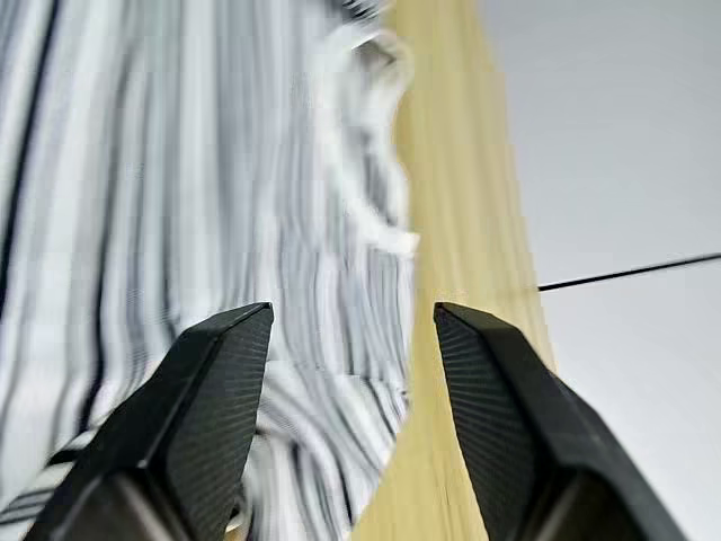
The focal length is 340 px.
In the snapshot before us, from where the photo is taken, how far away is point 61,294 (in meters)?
0.107

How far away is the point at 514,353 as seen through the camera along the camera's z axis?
0.065 m

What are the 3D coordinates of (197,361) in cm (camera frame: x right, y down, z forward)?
(-3.0, 1.3, 6.4)

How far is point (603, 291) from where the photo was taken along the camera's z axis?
34.86 inches

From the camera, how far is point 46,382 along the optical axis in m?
0.099

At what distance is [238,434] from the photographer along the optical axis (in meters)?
0.076

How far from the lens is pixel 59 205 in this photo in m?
0.110

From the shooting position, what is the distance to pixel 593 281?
2.953 feet

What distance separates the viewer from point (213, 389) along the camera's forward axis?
65 millimetres

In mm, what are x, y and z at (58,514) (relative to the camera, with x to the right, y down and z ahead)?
(-41, 31, 46)

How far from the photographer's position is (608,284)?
879mm
